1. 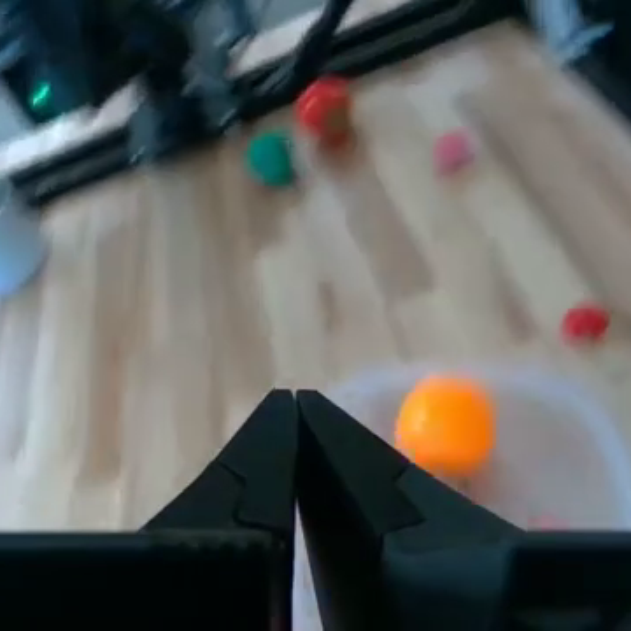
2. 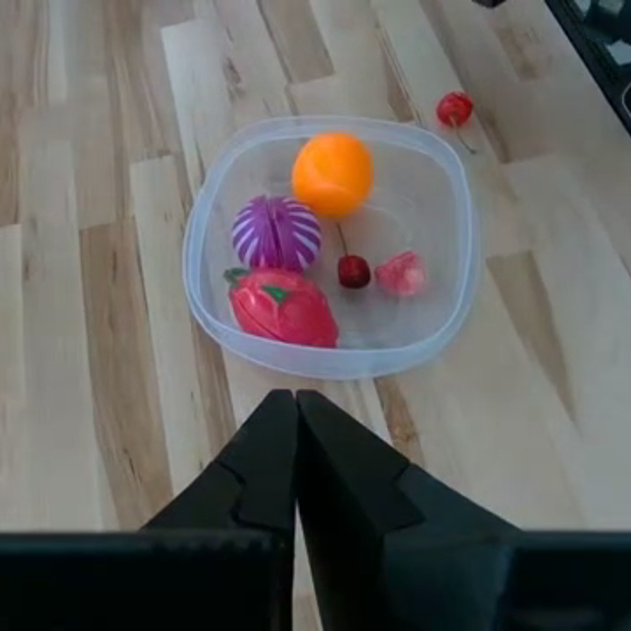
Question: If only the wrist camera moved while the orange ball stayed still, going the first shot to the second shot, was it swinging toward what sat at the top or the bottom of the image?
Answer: The bottom.

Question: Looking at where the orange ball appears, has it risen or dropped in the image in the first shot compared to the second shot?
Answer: Dropped.

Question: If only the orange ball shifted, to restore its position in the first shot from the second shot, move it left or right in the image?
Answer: Right.

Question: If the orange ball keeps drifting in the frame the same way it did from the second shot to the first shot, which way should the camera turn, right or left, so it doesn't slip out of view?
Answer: Right.

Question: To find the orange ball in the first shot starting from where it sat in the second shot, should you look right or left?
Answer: Right.

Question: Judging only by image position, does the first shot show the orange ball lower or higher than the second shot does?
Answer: Lower.

